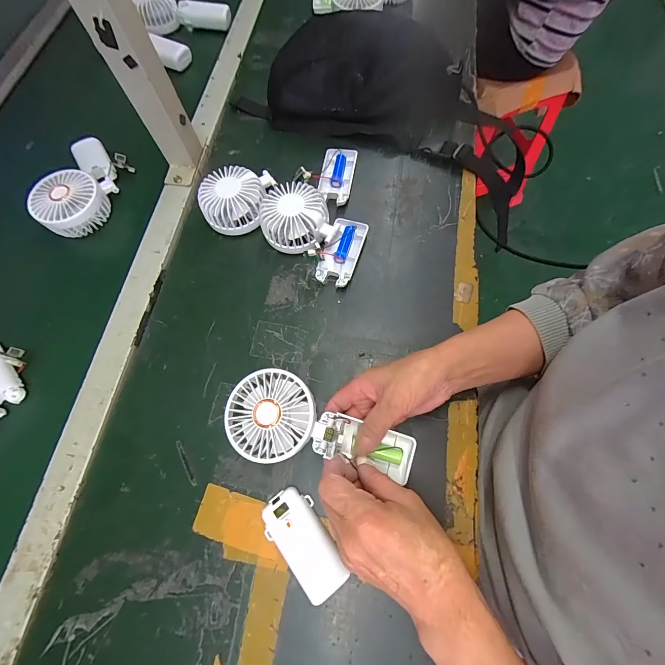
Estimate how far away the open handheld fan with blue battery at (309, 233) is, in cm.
40.5
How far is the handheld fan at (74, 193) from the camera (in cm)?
45.2
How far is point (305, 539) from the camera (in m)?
0.291
